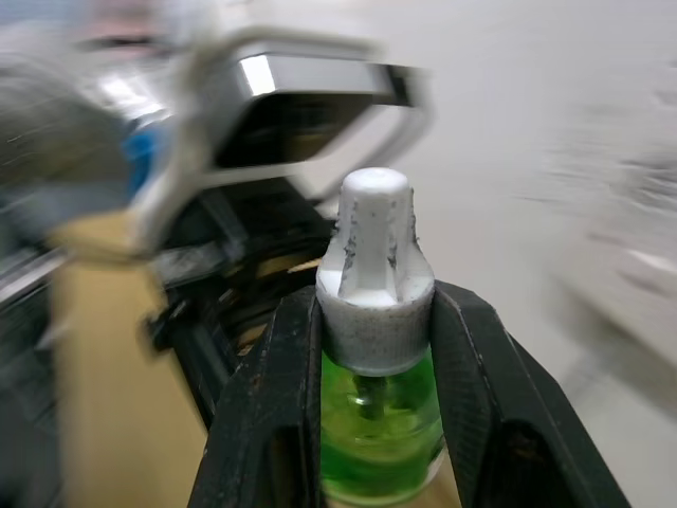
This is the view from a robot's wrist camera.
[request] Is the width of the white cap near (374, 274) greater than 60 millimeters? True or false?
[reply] False
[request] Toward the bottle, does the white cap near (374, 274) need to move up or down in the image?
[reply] down
